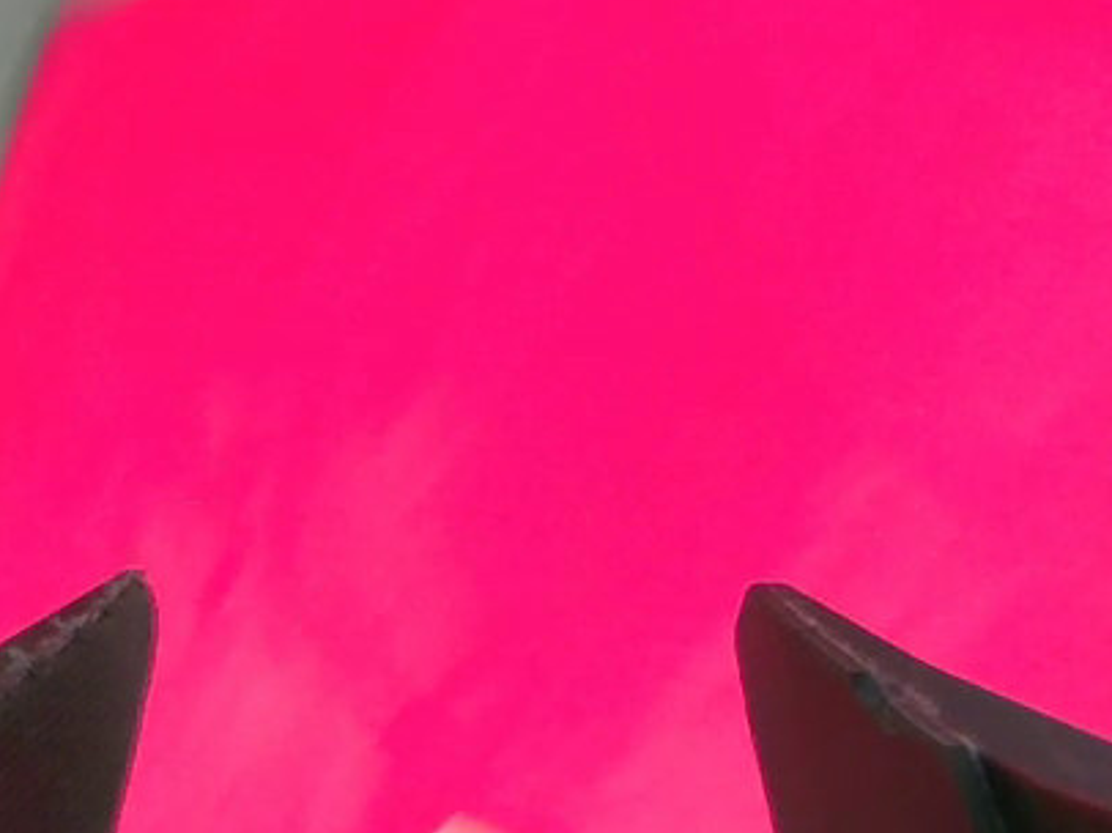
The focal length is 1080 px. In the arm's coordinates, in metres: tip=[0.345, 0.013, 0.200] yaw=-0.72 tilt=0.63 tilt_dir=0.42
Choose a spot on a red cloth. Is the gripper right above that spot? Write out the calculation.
Red cloth: at (595, 220)
Where the gripper would land: (278, 342)
Gap right in the picture ≈ 0.099 m
Gap up in the picture ≈ 0.033 m
Picture right, in the arm's axes = (cos(yaw), sin(yaw)) = (cos(-0.72), sin(-0.72)) = (0.752, -0.659)
Picture up, in the arm's axes = (-sin(yaw), cos(yaw)) = (0.659, 0.752)
Move = gap right · picture right + gap up · picture up = 0.099 · (0.752, -0.659) + 0.033 · (0.659, 0.752) = (0.096, -0.040) m
Goal = tip + move = (0.345, 0.013) + (0.096, -0.040) = (0.441, -0.027) m
Distance to move = √(0.096² + (-0.040)²) = 0.104 m
Lined up (within 0.02 m)? 0.104 ≥ 0.02, so no
